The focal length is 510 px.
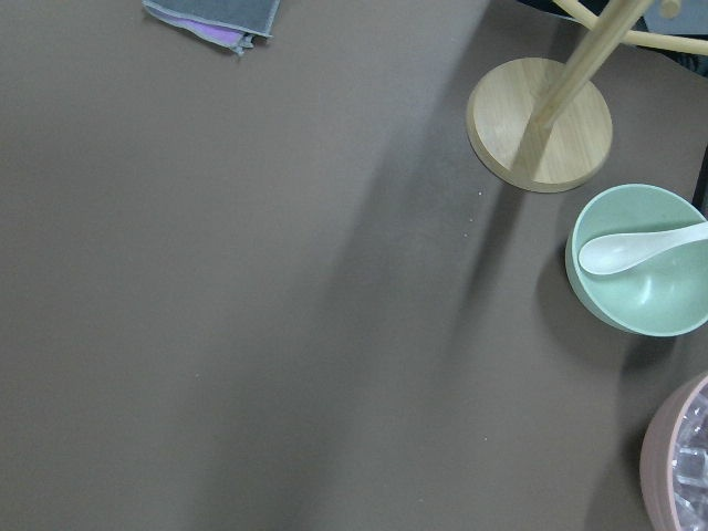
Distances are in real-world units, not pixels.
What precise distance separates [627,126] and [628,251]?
0.15 m

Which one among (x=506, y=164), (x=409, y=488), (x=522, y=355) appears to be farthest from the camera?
(x=506, y=164)

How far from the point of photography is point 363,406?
441mm

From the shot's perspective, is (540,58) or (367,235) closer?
(367,235)

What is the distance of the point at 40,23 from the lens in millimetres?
530

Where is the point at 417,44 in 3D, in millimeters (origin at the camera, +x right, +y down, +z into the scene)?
(67, -235, 547)

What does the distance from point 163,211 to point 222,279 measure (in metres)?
0.09

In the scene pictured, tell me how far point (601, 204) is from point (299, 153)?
28.5 centimetres

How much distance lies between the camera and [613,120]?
1.755ft

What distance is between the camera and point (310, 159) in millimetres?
503

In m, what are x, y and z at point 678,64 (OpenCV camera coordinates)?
(0.355, -0.219, 0.558)

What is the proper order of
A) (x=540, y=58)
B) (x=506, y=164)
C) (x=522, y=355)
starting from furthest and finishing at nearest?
(x=540, y=58), (x=506, y=164), (x=522, y=355)

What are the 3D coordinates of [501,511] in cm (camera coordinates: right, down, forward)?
(12.1, 20.5, 42.3)

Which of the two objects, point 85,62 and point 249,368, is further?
point 85,62

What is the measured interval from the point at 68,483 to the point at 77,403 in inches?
2.49

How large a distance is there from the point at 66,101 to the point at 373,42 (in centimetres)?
31.7

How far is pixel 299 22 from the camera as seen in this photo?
0.55m

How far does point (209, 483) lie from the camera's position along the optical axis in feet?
1.37

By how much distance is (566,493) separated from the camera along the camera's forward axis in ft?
1.41

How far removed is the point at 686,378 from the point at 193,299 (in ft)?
1.48

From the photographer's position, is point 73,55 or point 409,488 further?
point 73,55

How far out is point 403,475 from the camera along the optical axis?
42.7cm

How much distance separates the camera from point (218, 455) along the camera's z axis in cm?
42.4
